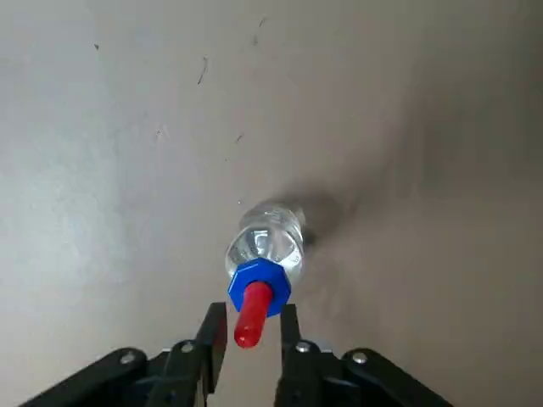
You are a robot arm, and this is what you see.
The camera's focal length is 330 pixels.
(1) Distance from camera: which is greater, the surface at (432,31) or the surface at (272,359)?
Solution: the surface at (272,359)
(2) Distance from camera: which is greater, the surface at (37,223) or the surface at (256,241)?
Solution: the surface at (37,223)
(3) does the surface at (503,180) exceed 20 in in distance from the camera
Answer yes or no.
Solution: no
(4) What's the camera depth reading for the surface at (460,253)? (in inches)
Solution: 11.4 in
